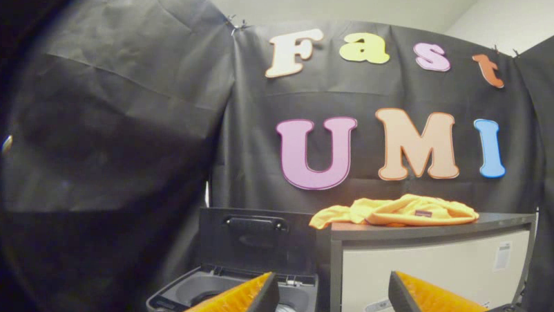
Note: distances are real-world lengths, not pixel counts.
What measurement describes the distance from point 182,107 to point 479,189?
43.79 inches

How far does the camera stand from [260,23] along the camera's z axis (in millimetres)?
1105

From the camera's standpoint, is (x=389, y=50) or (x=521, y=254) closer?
(x=521, y=254)

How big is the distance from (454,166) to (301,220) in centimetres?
59.5

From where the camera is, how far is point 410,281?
9.7 centimetres

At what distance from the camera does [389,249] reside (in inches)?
9.40

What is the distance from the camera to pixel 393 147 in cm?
70.4

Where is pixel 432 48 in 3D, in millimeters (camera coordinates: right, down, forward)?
(663, -623, 770)

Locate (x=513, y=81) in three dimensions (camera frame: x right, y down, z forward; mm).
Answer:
(1169, -546, 630)

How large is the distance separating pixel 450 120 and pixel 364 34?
2.020 feet

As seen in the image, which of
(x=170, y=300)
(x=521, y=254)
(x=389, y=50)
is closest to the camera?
(x=521, y=254)

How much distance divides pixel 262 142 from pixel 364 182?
427mm

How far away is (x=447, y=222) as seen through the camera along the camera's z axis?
0.723 feet

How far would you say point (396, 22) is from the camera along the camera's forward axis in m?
0.999

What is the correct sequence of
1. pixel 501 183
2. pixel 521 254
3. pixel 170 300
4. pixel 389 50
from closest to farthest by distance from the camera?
1. pixel 521 254
2. pixel 170 300
3. pixel 501 183
4. pixel 389 50

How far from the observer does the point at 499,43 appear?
68.4cm

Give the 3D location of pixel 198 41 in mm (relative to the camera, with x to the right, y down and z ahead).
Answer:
(-354, -530, 766)

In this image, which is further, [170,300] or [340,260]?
[170,300]

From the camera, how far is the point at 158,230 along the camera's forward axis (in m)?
0.592

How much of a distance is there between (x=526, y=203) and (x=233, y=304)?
1135 millimetres

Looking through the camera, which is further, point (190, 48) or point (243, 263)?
point (190, 48)

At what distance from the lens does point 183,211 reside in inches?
27.75

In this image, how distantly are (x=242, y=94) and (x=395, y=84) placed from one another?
61.4cm
